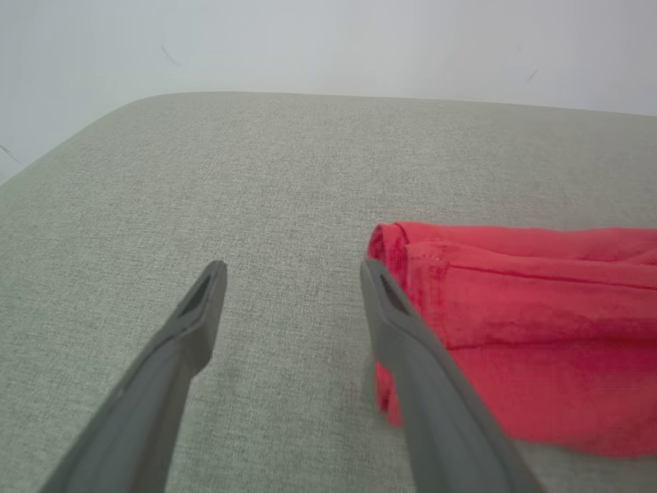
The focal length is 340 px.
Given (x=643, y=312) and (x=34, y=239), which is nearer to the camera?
(x=643, y=312)

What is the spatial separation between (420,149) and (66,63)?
2.103ft

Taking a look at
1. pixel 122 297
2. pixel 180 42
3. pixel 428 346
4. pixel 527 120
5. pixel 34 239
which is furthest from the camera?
pixel 180 42

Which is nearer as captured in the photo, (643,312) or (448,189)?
(643,312)

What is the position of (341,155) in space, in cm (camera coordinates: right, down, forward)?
(1.0, -7.3, 27.4)

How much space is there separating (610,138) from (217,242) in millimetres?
350

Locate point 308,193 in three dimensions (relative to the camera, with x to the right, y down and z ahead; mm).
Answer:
(-14, -37, 234)

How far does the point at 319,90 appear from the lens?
0.56 meters

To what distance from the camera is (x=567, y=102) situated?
0.56 metres

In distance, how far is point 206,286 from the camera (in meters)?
0.09

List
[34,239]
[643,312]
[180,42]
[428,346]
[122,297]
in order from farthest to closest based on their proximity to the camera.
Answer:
[180,42], [34,239], [122,297], [643,312], [428,346]

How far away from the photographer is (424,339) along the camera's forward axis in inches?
3.12

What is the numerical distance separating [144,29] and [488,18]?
1.719 ft

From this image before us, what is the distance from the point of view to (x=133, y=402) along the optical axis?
0.06 meters

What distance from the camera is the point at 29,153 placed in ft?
2.07

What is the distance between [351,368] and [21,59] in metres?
0.78

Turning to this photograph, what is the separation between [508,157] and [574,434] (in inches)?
8.26

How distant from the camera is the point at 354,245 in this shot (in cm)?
20.0

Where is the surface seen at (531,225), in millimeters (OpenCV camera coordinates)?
(125, -13, 217)

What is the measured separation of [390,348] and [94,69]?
0.71 m

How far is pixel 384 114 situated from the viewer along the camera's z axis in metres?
0.35

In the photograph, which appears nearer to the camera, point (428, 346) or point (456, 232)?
point (428, 346)

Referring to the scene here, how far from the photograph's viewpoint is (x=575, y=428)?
0.427ft
